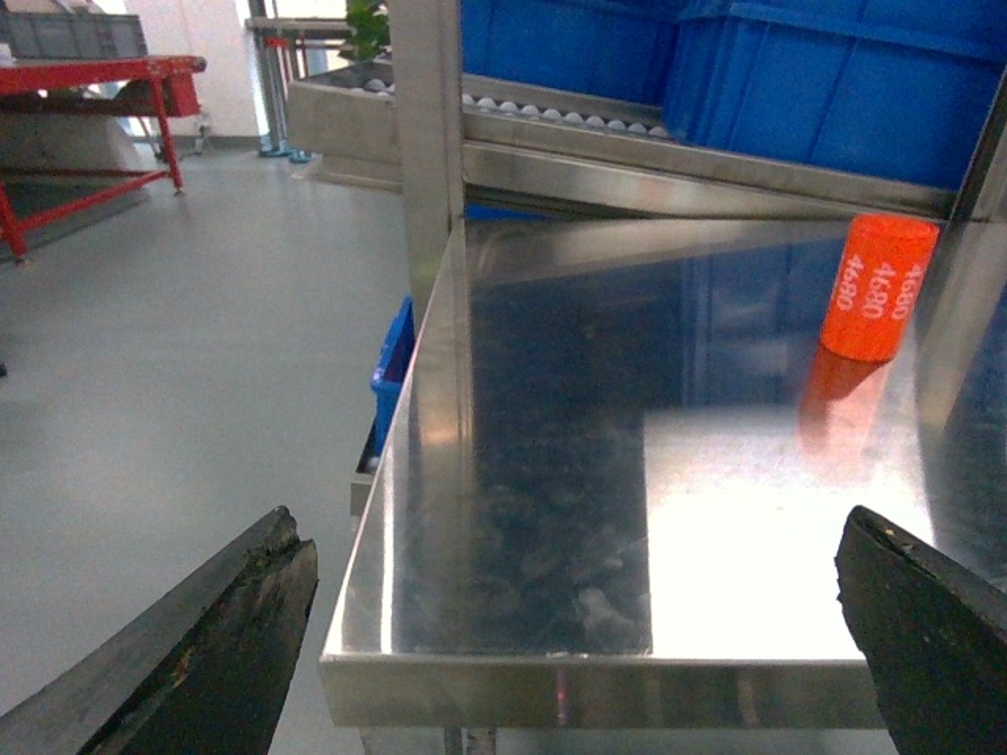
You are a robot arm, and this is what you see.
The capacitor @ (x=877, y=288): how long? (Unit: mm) 94 millimetres
